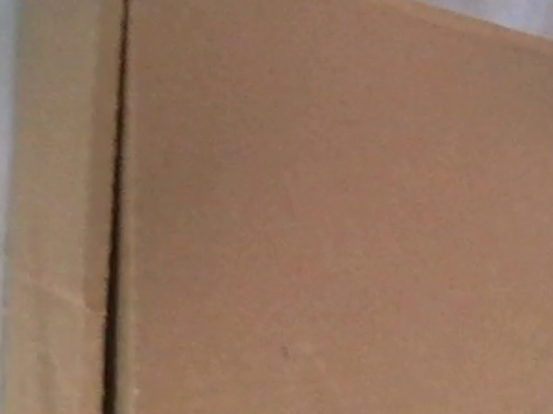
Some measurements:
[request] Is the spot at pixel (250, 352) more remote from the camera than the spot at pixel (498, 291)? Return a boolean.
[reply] false
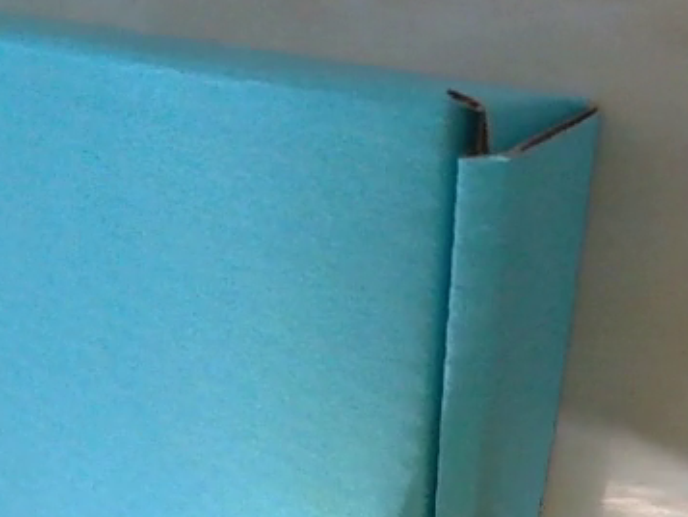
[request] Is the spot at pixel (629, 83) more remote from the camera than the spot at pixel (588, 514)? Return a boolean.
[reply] false
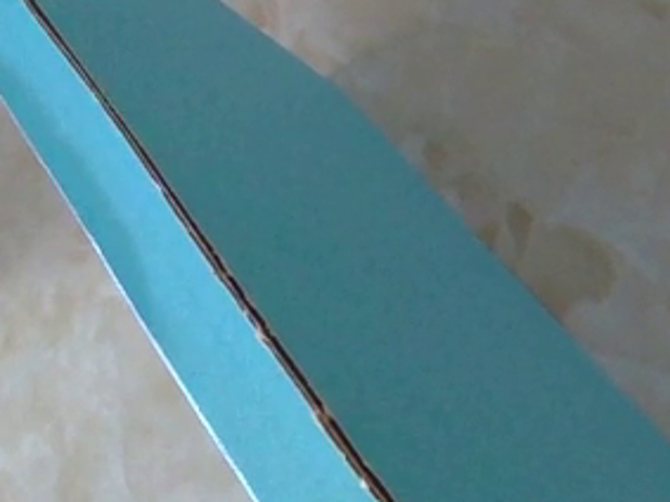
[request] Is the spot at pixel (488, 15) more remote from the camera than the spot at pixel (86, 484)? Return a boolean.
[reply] false
